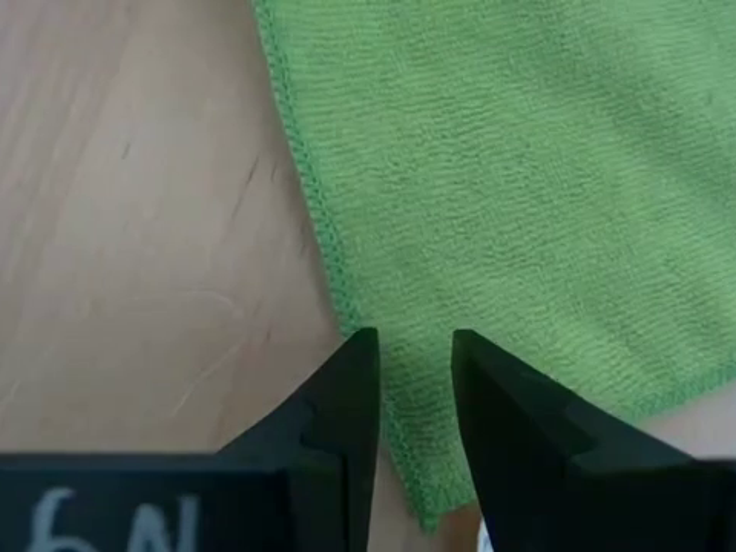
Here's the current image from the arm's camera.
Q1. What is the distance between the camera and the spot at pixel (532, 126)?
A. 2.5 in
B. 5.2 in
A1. B

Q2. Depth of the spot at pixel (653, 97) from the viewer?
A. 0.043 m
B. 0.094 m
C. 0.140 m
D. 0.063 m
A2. C

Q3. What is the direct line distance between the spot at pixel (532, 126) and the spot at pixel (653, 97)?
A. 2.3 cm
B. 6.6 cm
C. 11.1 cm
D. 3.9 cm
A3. D

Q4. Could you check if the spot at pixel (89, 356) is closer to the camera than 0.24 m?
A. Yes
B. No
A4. A

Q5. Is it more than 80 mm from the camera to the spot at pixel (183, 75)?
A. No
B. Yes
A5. B

